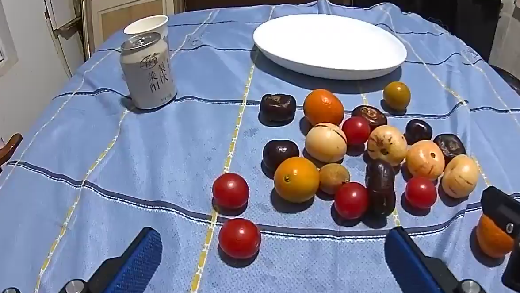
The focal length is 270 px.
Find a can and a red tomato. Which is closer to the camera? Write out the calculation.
Can: pixel (144, 59), depth: about 28.2 cm
Red tomato: pixel (240, 237), depth: about 18.2 cm
Depths: 18.2 < 28.2
Answer: red tomato
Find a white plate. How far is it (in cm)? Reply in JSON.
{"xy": [316, 45], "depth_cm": 45.3}
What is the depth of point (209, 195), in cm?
23.7
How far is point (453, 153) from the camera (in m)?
0.245
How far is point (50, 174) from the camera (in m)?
0.248
